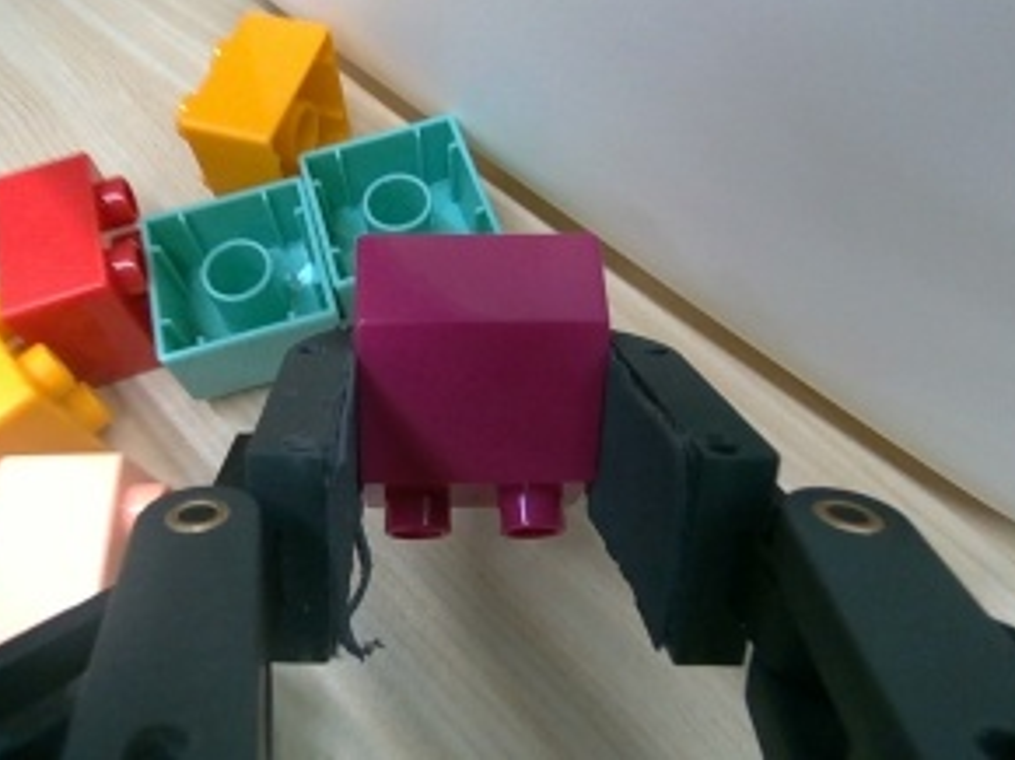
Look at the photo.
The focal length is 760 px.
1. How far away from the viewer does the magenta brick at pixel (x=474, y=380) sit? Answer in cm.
8.2 cm
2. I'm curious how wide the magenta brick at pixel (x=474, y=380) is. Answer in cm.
2.7 cm
